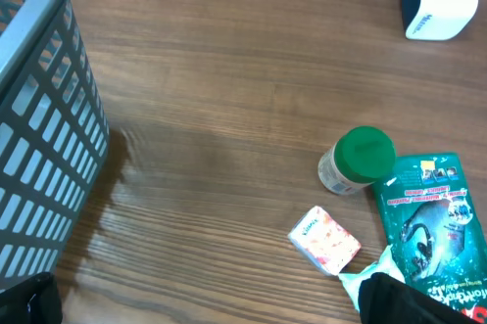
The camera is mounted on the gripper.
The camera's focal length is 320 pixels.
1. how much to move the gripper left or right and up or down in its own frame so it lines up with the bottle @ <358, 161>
right by 16.7 cm and down by 7.3 cm
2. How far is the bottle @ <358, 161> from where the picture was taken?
36.7 cm
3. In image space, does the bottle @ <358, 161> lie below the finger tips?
no
